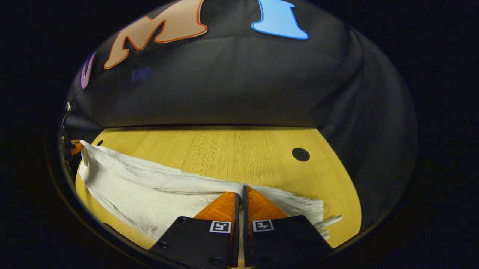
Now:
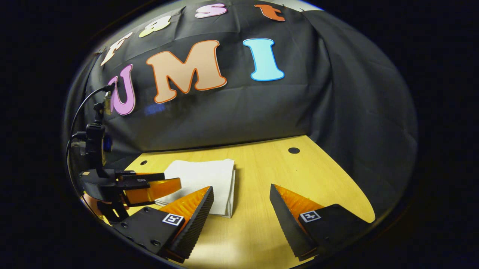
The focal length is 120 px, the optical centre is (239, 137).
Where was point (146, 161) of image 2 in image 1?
[102, 141]
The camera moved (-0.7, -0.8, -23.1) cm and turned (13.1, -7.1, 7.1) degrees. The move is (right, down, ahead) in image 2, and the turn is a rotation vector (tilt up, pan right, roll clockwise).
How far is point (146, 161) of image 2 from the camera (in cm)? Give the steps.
Match in image 1: (102, 141)
Lens distortion: too large to triangulate
Depth ≈ 56.4 cm
